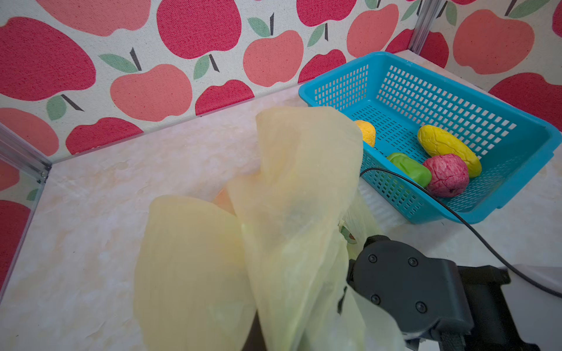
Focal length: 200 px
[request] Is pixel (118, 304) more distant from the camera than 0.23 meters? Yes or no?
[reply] yes
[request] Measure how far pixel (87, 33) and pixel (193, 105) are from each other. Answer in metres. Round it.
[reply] 0.24
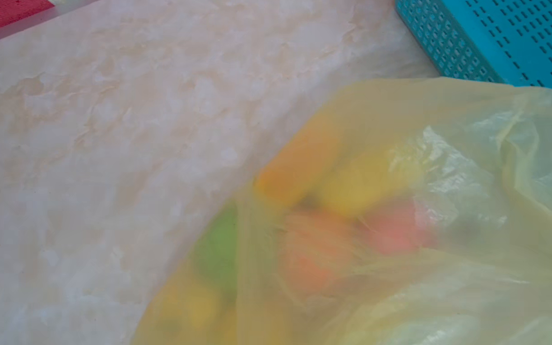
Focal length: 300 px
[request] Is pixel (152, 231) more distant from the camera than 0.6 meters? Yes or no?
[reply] no
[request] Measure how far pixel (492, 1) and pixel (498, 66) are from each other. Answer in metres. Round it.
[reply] 0.20
